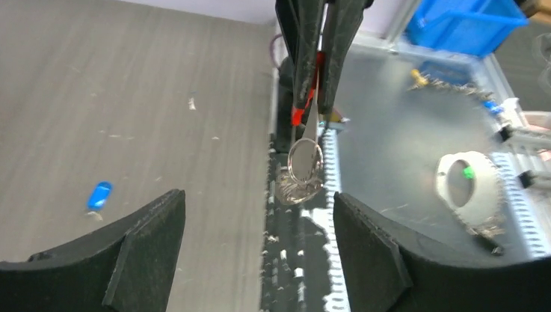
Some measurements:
By my estimate, pixel (x=3, y=164) is 18.8 inches from the camera.
The direct distance between pixel (x=216, y=286) and pixel (x=4, y=63) works out to 22.5 inches.
Between pixel (x=27, y=43) and pixel (x=216, y=286), the one closer to the camera is pixel (x=216, y=286).
Seen from the camera, pixel (x=233, y=303) lies at a depth of 17.2 inches.
From pixel (x=233, y=303) to pixel (x=285, y=211) it is 6.3 inches.
The camera is separated from pixel (x=4, y=63) by 22.8 inches.
The camera sees pixel (x=197, y=275) at a depth of 17.6 inches.
From the viewpoint of this photo, pixel (x=285, y=211) is 20.6 inches away.
